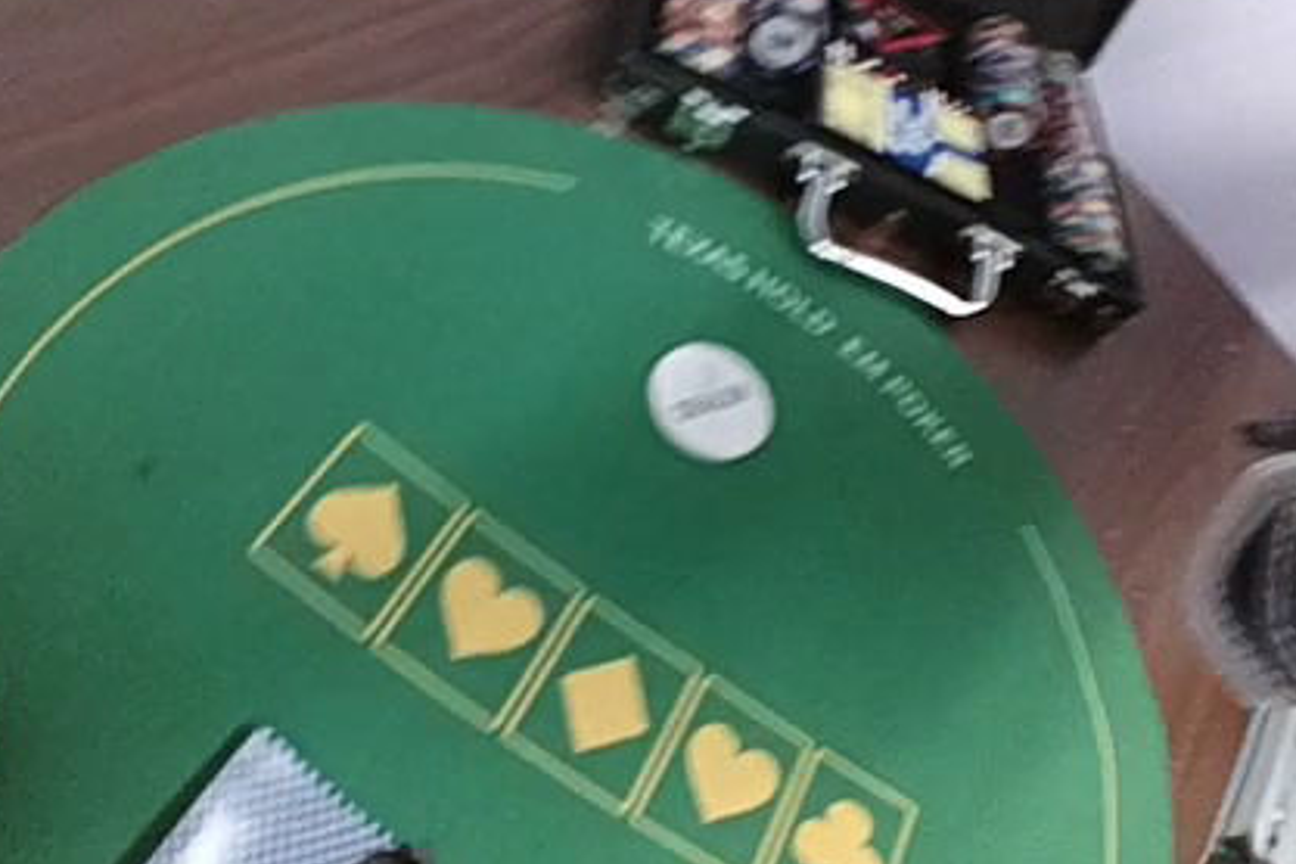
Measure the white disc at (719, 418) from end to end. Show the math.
Physical size ≈ 4.8 cm
Edges: (682, 344), (739, 458)
Size in the image = √((739 − 682)² + (458 − 344)²) = 127 px
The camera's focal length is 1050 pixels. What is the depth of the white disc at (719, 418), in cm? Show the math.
Distance = focal length × physical size ÷ size in the image = 1050 × 4.8 ÷ 127 = 39.7 cm
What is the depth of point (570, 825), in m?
0.276
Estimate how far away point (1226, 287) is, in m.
0.676
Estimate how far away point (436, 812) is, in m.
0.258
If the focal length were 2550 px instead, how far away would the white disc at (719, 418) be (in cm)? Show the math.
Distance = focal length × physical size ÷ size in the image = 2550 × 4.8 ÷ 127 = 96.4 cm
